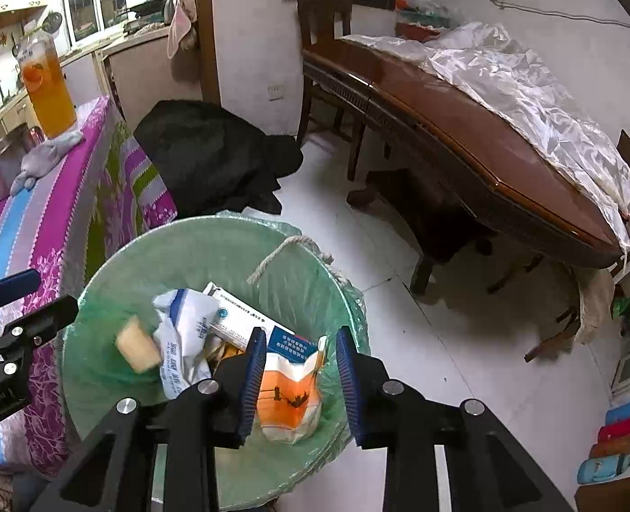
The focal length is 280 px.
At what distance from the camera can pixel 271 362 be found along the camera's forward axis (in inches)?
9.58

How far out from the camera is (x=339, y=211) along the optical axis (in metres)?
1.283

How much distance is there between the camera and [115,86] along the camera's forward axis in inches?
40.89

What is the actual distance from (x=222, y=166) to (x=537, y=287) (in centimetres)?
171.1

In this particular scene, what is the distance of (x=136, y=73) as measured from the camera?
1053mm

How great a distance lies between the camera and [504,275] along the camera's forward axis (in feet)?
3.391

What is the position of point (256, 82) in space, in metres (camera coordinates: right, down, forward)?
(-0.310, -0.961, 1.275)

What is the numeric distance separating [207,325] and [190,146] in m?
1.155

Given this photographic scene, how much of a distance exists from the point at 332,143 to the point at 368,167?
0.315 metres

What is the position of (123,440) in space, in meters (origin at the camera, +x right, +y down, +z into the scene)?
(-0.047, 0.046, 0.045)

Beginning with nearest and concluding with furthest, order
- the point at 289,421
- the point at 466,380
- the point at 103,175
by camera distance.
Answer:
the point at 289,421 → the point at 103,175 → the point at 466,380

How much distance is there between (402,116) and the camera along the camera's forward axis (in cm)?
41.0

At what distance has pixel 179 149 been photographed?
3.636ft

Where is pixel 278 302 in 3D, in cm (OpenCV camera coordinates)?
(-3.5, 4.6, 26.8)

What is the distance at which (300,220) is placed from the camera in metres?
1.242

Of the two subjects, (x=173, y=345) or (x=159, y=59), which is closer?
(x=173, y=345)

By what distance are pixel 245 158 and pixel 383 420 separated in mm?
1339

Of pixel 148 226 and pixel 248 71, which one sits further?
pixel 248 71

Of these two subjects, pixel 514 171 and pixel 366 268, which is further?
pixel 366 268

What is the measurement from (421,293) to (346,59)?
0.868 m

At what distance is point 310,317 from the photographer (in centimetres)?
24.9

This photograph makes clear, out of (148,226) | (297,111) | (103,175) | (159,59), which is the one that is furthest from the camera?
(297,111)

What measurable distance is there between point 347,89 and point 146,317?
559 mm
